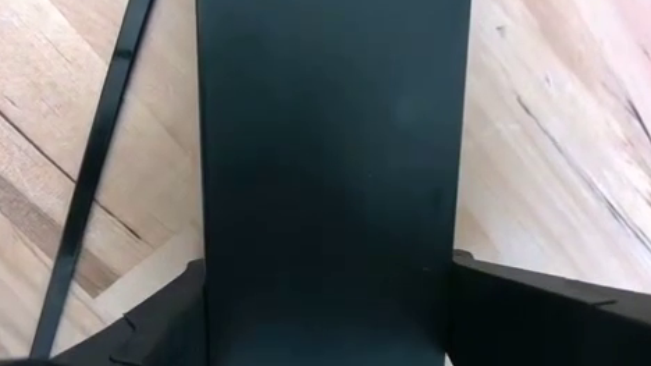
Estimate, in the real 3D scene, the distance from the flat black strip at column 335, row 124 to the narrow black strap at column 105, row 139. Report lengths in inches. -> ~2.2 in
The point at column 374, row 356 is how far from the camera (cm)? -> ~9.2 cm
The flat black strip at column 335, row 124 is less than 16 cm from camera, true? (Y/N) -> Y
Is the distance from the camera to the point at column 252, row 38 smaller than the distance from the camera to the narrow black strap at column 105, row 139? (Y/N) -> Y
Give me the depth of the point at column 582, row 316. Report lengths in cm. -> ~6.5 cm
